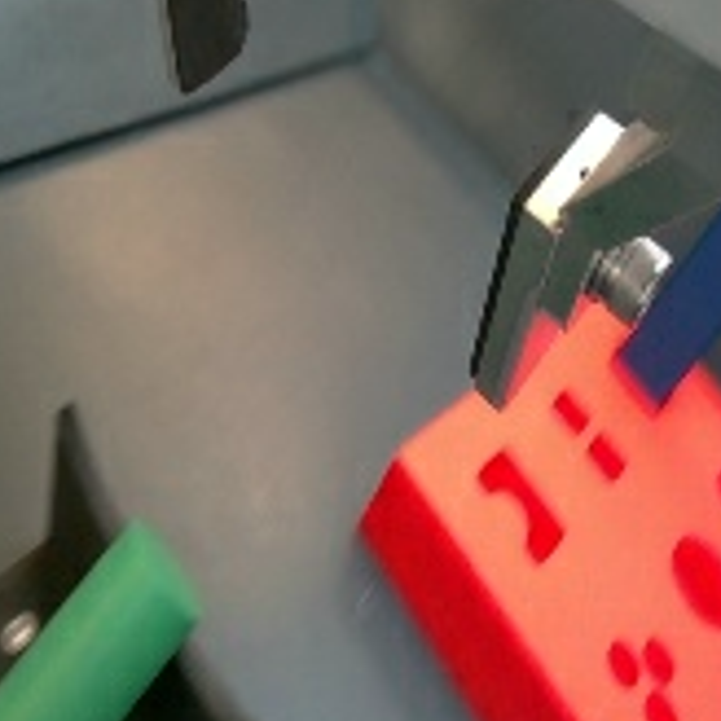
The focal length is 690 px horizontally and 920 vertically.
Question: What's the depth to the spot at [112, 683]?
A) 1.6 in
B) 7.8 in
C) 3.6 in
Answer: B) 7.8 in

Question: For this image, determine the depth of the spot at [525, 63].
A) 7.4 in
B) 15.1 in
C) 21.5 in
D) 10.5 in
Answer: C) 21.5 in

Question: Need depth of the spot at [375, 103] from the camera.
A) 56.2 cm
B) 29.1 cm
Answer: A) 56.2 cm

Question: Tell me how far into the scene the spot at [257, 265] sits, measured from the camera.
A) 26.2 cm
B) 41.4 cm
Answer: B) 41.4 cm

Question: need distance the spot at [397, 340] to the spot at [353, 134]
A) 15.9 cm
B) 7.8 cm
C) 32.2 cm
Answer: A) 15.9 cm

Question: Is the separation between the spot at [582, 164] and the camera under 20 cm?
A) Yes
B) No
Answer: A) Yes

